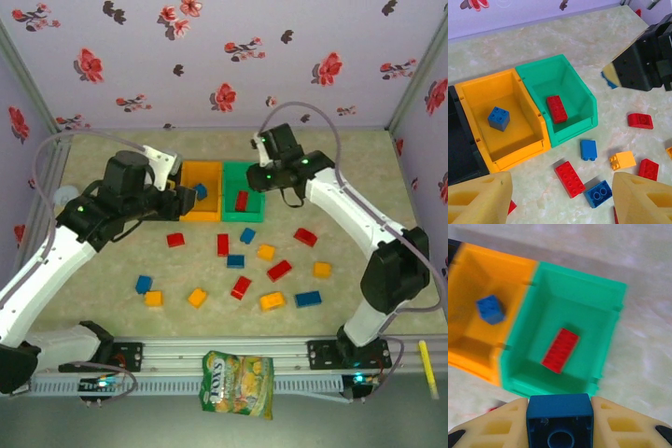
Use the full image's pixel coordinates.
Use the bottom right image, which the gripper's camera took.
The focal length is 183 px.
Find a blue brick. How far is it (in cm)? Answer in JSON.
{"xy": [560, 424], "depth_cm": 7.9}
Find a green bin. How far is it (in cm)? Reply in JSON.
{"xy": [583, 303], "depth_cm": 29.9}
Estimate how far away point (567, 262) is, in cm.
32.6
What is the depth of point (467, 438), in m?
0.06
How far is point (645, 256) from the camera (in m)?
0.31
